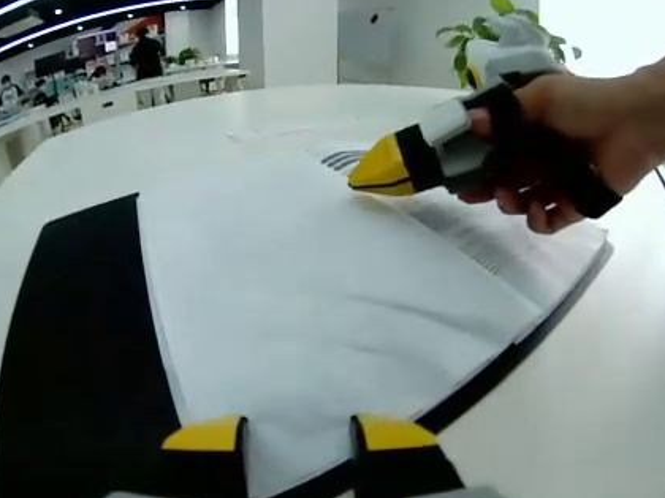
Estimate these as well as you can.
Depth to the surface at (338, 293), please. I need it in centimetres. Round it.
18 cm
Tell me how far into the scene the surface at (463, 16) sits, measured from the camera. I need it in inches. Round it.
82 in
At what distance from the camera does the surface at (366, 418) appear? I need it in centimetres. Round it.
10 cm
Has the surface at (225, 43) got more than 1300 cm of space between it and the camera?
nope
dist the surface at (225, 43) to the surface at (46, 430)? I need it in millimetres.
7307 mm
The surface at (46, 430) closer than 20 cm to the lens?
yep
